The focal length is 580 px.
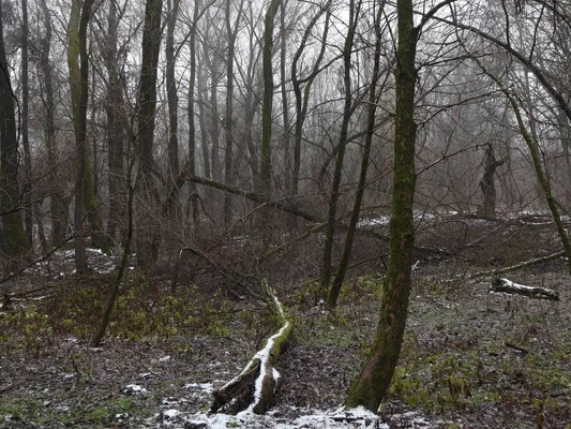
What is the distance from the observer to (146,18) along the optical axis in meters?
13.6

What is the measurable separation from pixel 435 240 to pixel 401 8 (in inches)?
350

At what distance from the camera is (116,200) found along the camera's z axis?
11243 mm

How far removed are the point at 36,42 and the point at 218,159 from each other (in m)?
12.5

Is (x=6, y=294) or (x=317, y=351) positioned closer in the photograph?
(x=317, y=351)

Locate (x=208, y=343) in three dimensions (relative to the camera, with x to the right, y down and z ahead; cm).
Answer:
(-100, 168, 758)

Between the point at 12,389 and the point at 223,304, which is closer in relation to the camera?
the point at 12,389

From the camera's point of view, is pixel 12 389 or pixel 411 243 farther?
pixel 12 389

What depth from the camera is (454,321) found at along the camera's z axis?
26.7 feet

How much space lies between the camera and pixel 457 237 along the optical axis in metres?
13.0

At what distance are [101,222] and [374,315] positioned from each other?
26.1ft

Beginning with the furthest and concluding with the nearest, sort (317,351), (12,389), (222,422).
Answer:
(317,351) → (12,389) → (222,422)

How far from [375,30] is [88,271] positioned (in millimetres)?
8141

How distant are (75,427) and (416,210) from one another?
11.3m

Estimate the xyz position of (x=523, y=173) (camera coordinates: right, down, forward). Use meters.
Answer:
(10.44, -1.81, 25.19)

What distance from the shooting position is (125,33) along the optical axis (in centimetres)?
1519

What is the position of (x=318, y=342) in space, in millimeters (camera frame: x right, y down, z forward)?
(425, 1635, 7391)

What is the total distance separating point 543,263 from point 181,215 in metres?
7.51

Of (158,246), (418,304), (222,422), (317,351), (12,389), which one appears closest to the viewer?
(222,422)

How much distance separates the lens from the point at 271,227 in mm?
12072

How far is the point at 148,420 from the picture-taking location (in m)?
4.79

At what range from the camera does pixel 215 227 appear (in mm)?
12483

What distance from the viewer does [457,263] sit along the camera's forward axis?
40.6 ft
